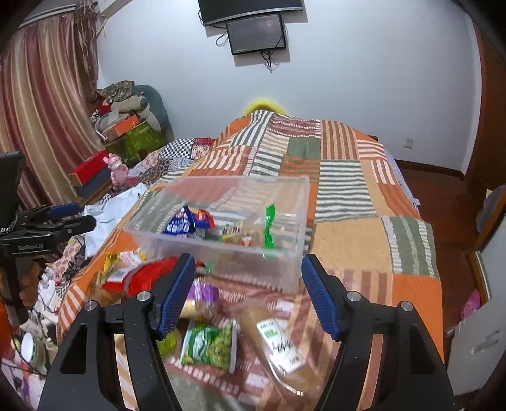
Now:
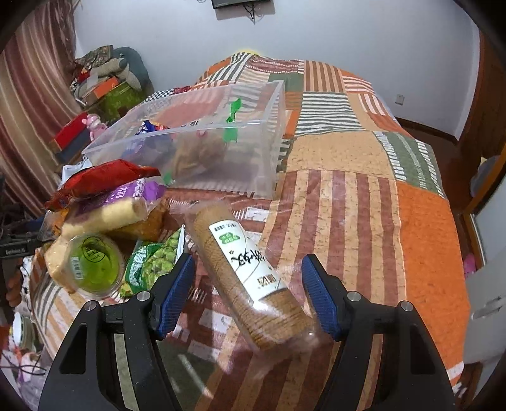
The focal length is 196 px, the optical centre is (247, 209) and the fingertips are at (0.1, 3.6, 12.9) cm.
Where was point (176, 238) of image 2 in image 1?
[230, 329]
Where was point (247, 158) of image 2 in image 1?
[278, 259]
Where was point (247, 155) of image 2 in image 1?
[278, 258]
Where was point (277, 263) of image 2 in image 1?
[299, 343]
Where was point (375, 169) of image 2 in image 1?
[378, 265]
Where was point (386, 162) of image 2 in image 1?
[388, 257]
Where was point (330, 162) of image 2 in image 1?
[343, 260]
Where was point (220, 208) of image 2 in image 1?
[261, 307]
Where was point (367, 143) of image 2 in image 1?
[374, 235]
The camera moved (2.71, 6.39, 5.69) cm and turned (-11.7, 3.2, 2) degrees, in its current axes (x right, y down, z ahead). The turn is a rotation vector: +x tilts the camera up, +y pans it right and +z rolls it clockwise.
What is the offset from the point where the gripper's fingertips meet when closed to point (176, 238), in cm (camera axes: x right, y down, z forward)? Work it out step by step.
Match in image 1: (230, 329)
Lens distortion: significant, but it mostly cancels in the depth
With the camera's turn undone = (230, 329) rotated by (11.7, -3.2, -2) degrees = (224, 281)
Parallax in x = 224 - 176 = 48 px
Pixels from centre = 224 - 247 = -23 px
Depth = (focal length * move right - pixels from centre * move ahead) / parallax = (196 * 2.71 - (-23) * 5.69) / 48 = (531.16 - (-130.87)) / 48 = 662.03 / 48 = 13.8 cm
Right of the camera: about -5.2 cm
Down from the camera: about 2.1 cm
From the fingertips = (right, down, depth) - fingertips = (-5.2, 2.1, 13.8) - (0.1, 3.6, 12.9) = (-5.3, -1.5, 0.9) cm
Between the fingers? no
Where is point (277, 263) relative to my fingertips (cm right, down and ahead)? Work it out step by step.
Match in image 1: (299, 343)
Lens distortion: too large to triangulate
Depth by eye: about 13.7 cm
Right of the camera: about 2.2 cm
Down from the camera: about 3.9 cm
From the fingertips = (right, down, depth) - fingertips = (2.2, 3.9, 13.7) - (0.1, 3.6, 12.9) = (2.1, 0.3, 0.8) cm
Between the fingers? maybe
